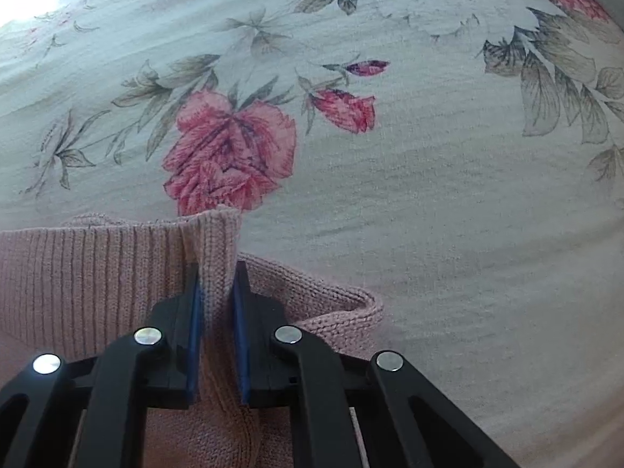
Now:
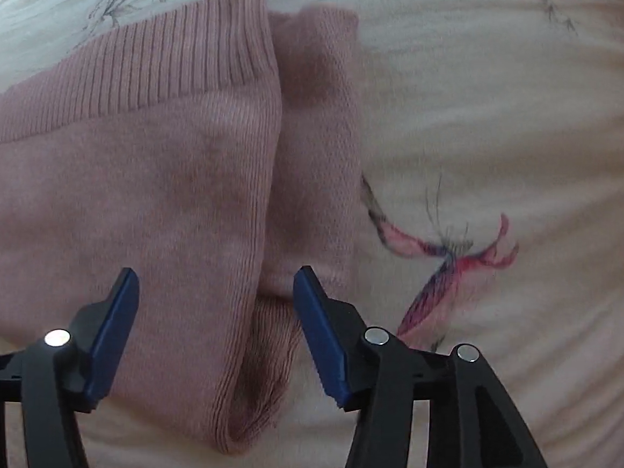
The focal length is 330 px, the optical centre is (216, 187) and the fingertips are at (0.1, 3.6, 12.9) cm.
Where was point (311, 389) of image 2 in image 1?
out of view
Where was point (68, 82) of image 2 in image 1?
[10, 275]
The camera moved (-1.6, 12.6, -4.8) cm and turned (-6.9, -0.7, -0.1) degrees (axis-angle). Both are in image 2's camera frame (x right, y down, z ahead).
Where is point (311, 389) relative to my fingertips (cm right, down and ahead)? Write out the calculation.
Same point in image 1: out of view, so can't triangulate
Estimated depth ≈ 14.2 cm
Right of the camera ≈ 4.9 cm
Down from the camera ≈ 10.5 cm
From the fingertips = (right, down, depth) − fingertips = (4.9, 10.5, 14.2) − (0.1, 3.6, 12.9) = (4.8, 6.9, 1.3) cm
If I closed now, would that point be between the fingertips? no
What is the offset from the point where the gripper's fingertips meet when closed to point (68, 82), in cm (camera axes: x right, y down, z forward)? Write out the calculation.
Same point in image 1: (10, 275)
Lens distortion: too large to triangulate
Estimated depth ≈ 24.6 cm
Right of the camera ≈ -12.3 cm
Down from the camera ≈ -8.7 cm
From the fingertips = (right, down, depth) − fingertips = (-12.3, -8.7, 24.6) − (0.1, 3.6, 12.9) = (-12.4, -12.3, 11.7) cm
If I closed now, would that point be between the fingertips? no
